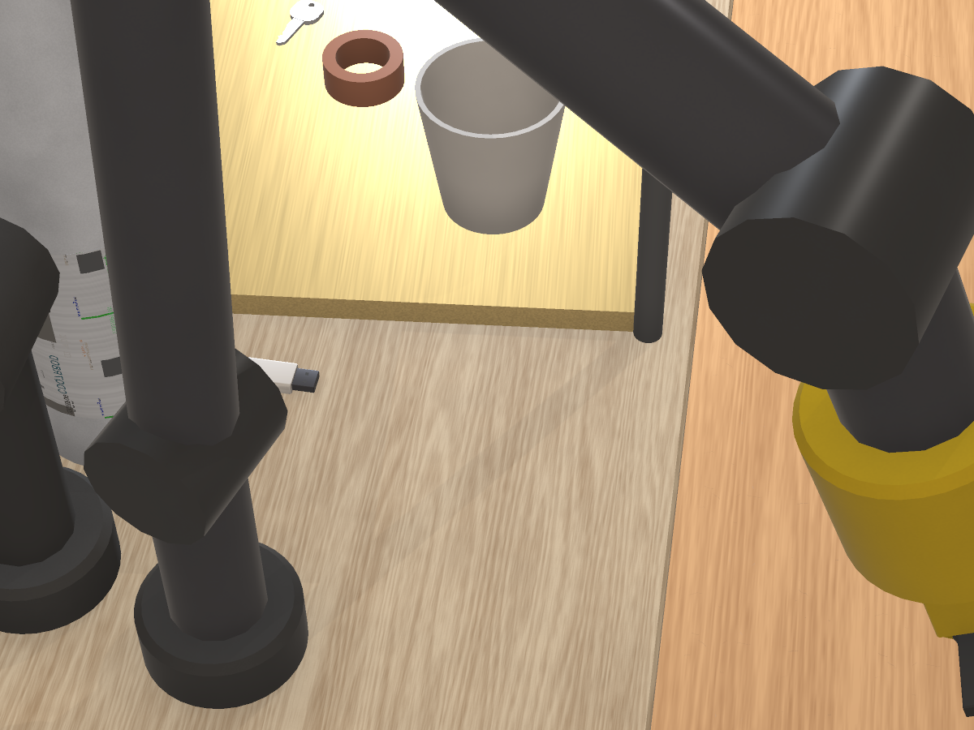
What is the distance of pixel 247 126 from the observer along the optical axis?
3.943ft

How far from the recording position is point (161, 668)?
942mm

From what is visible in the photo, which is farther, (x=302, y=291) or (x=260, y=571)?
(x=302, y=291)

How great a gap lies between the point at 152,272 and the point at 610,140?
0.826 ft

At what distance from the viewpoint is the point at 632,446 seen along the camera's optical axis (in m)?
1.058

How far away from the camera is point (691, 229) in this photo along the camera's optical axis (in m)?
1.161

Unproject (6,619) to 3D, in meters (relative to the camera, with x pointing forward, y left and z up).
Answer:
(0.974, 0.226, -0.120)

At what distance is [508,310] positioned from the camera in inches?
43.51

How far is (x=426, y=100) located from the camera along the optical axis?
3.646 feet

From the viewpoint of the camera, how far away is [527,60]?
0.557 m

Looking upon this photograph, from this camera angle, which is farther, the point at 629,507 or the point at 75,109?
the point at 629,507

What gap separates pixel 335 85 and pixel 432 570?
1.100ft

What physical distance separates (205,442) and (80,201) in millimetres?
145

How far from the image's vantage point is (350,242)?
1.137 metres

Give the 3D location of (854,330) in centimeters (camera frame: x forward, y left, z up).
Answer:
(53.6, -9.5, 0.9)

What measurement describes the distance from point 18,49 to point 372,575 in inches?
12.07

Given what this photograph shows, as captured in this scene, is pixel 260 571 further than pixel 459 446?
No
